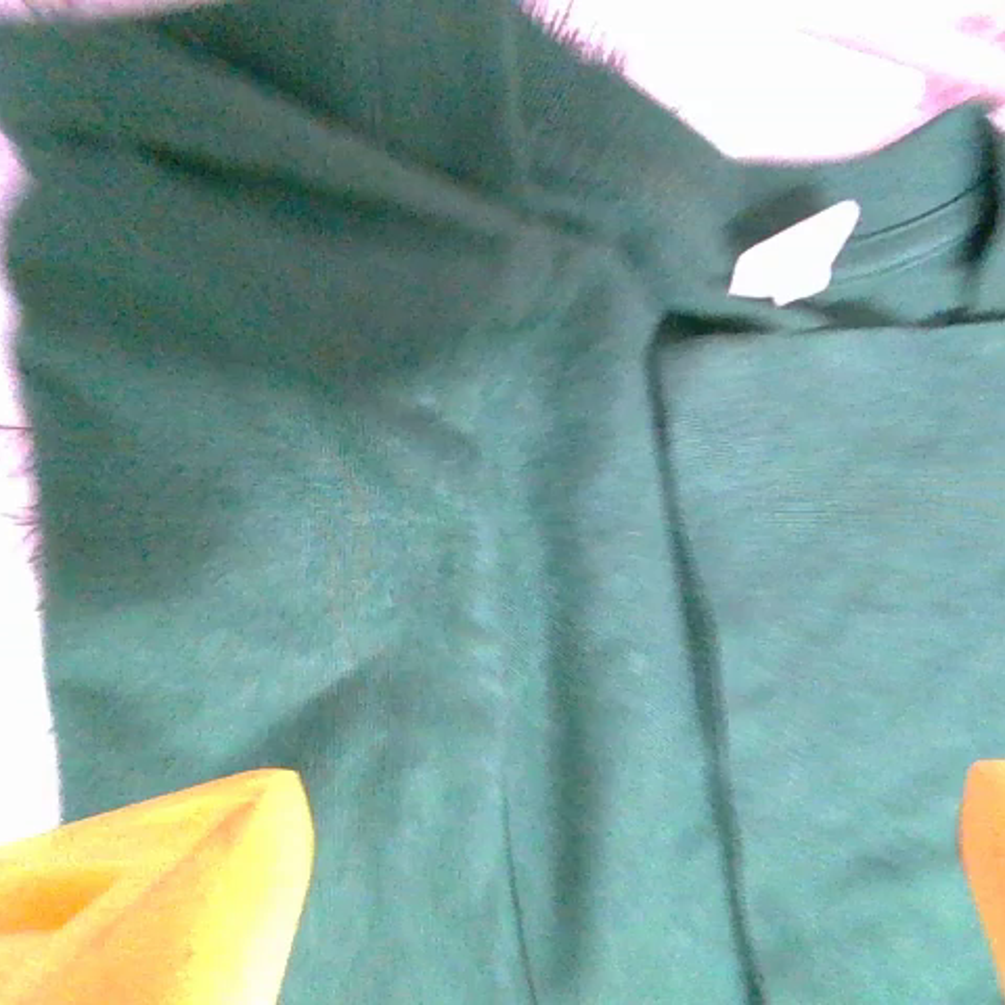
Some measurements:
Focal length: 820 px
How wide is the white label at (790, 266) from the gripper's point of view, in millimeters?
16 mm
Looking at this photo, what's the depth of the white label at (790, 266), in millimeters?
190 mm
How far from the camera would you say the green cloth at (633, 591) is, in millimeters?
168 mm
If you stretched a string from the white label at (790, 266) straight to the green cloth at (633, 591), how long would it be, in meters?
0.085 m
